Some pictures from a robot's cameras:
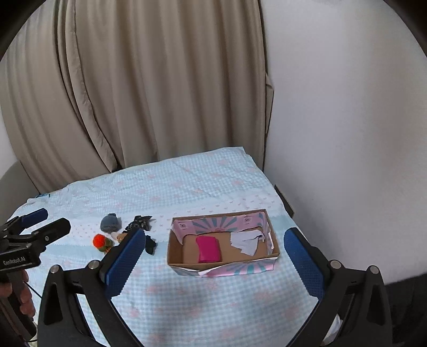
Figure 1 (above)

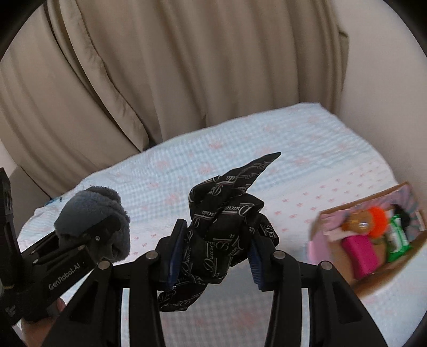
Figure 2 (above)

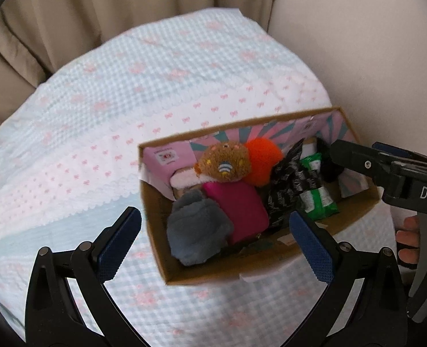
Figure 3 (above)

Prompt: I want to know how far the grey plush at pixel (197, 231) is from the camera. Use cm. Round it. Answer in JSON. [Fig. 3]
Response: {"result_cm": 21}

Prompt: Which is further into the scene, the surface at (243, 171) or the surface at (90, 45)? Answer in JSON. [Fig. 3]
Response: {"result": "surface at (90, 45)"}

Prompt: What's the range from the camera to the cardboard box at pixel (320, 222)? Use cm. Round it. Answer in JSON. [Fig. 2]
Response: {"result_cm": 23}

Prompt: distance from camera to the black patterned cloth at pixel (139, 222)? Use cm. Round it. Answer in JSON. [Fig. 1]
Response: {"result_cm": 61}

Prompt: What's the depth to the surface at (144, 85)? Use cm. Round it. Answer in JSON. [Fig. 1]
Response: {"result_cm": 71}

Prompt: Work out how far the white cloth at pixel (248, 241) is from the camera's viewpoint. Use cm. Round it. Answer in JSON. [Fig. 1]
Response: {"result_cm": 52}

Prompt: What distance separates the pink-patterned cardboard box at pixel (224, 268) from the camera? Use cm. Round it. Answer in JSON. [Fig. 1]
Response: {"result_cm": 41}

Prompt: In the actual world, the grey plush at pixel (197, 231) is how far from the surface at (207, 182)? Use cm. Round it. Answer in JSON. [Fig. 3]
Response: {"result_cm": 8}

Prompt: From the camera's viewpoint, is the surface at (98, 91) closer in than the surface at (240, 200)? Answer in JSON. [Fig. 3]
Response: {"result": false}

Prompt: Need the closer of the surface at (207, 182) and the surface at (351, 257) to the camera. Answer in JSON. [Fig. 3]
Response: {"result": "surface at (351, 257)"}

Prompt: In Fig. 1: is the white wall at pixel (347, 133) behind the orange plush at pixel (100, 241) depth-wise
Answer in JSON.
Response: {"result": false}

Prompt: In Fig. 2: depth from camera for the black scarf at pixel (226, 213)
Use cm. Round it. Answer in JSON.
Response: {"result_cm": 11}

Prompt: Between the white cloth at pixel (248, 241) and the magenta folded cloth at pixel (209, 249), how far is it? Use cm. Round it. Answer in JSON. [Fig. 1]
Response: {"result_cm": 14}

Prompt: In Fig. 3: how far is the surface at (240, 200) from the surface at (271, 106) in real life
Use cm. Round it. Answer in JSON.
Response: {"result_cm": 21}

